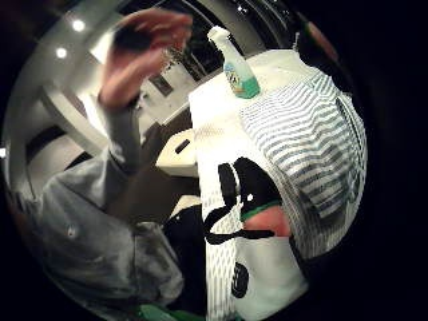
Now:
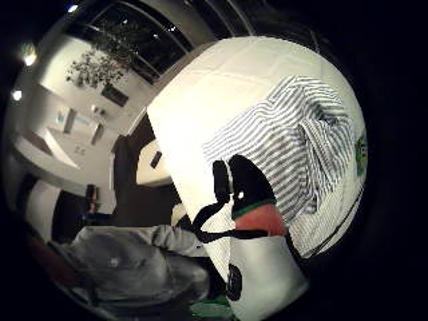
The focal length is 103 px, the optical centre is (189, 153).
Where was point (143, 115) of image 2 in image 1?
[182, 110]
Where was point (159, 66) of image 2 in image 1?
[210, 69]
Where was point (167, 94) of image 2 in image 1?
[212, 82]
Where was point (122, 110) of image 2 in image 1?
[164, 99]
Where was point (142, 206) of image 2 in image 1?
[152, 190]
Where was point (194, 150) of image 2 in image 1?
[230, 118]
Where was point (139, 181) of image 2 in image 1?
[159, 163]
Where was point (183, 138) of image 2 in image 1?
[220, 110]
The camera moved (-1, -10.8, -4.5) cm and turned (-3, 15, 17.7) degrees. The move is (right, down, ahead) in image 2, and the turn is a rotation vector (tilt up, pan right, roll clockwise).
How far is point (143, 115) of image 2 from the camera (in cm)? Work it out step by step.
In image 1: (182, 110)
Lens distortion: small
Without the rotation = (182, 110) rotated by (3, -15, -17.7) degrees = (138, 109)
Parallax in y = 109 - 115 = -6 px, too small to triangulate
Estimated depth: about 261.1 cm
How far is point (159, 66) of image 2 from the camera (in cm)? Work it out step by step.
In image 1: (210, 69)
Lens distortion: too large to triangulate
Estimated depth: about 224.9 cm
